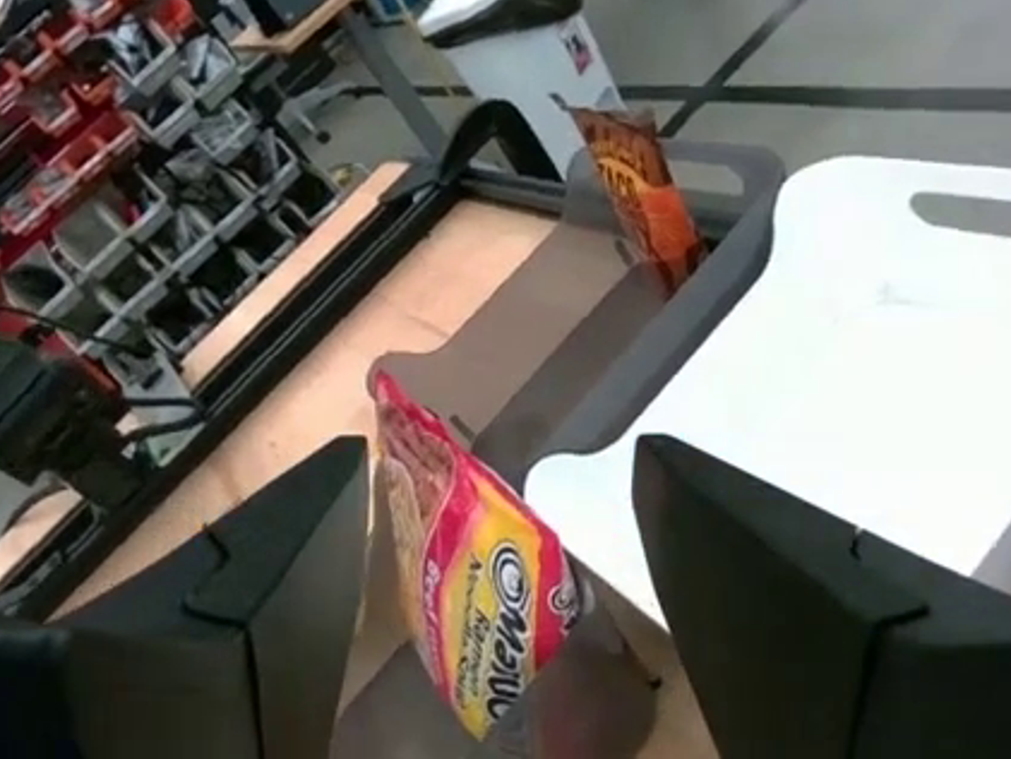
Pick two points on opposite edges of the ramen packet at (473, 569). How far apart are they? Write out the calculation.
Physical span ≈ 12.4 cm
Edge pixels: (376, 373), (529, 680)
Span in pixels = √((529 − 376)² + (680 − 373)²) = 343 px
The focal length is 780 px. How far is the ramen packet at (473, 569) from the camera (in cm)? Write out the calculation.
Depth = focal length × physical span ÷ span in pixels = 780 × 12.4 ÷ 343 = 28.2 cm
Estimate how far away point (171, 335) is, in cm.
224.1
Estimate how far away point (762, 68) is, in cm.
213.7
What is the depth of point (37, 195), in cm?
202.7
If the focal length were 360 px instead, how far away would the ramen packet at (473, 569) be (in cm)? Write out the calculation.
Depth = focal length × physical span ÷ span in pixels = 360 × 12.4 ÷ 343 = 13.0 cm
